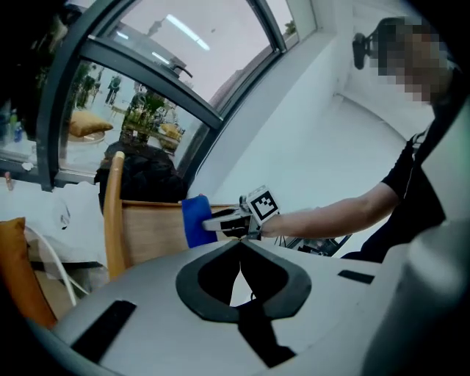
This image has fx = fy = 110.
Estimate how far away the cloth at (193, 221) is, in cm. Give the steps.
Physical span ~ 7.1 cm
Endpoints: (183, 224), (211, 218)
Span in the image = sqrt((211 - 183)**2 + (224 - 218)**2) = 29 px
Distance from the camera = focal length * physical span / span in the image = 110 * 7.1 / 29 = 26.9 cm
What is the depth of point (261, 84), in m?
0.582
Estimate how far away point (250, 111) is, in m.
0.605
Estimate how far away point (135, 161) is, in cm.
44.1
